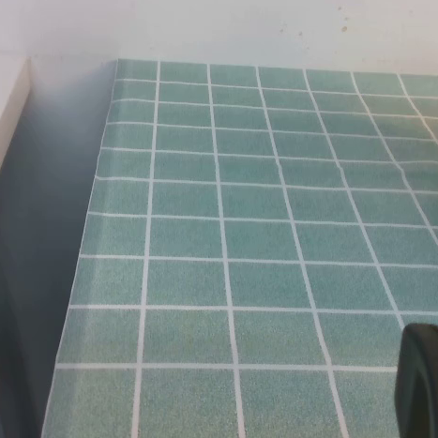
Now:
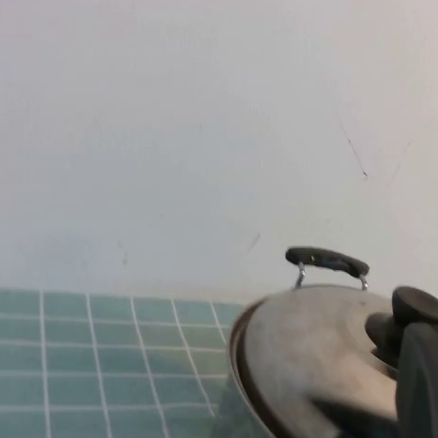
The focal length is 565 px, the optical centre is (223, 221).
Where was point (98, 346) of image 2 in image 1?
[322, 112]
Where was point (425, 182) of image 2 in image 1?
out of view
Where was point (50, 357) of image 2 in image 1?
[273, 119]
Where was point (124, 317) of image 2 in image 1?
[345, 89]
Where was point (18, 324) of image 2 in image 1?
[238, 92]
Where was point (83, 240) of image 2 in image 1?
[298, 1]
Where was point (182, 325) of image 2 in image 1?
[412, 97]
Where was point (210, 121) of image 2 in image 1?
out of view
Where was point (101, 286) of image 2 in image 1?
[318, 59]
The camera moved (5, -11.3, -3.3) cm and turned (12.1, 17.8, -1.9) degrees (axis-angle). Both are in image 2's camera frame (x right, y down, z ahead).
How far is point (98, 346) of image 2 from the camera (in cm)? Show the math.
In image 1: (322, 112)
Lens distortion: small
Corrected for the turn = (322, 112) rotated by (-12.1, -17.8, 1.9) degrees = (146, 234)
Shift in y = 234 - 346 = -112 px
Pixels from centre = 234 - 221 = 13 px
Depth = (focal length * move down - pixels from centre * move ahead) / shift = (565 * (-11.3) - 13 * (-3.3)) / (-112) = (-6384.5 - (-42.9)) / (-112) = -6341.6 / (-112) = 56.6 cm
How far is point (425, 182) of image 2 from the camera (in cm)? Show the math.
In image 1: out of view, so can't triangulate
Depth: about 71.2 cm
